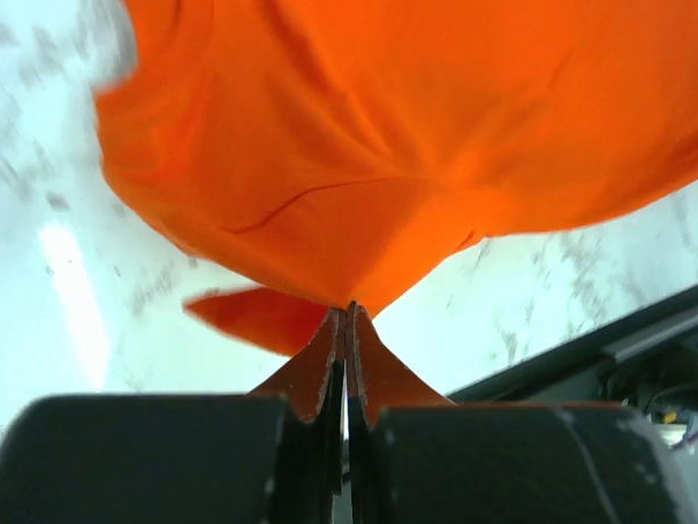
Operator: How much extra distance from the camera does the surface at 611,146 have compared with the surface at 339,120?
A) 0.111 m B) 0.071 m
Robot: A) 0.111 m
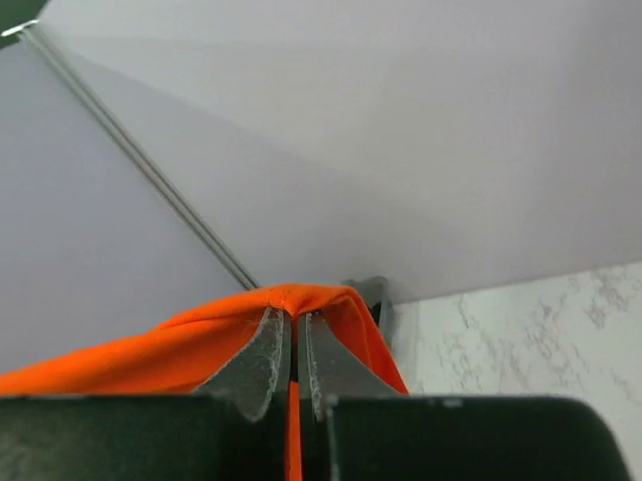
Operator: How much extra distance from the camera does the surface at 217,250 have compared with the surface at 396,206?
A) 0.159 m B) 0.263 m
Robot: B) 0.263 m
